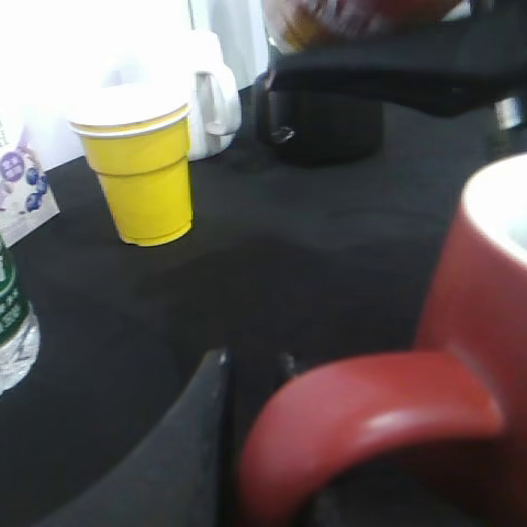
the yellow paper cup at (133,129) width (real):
2.2 in.
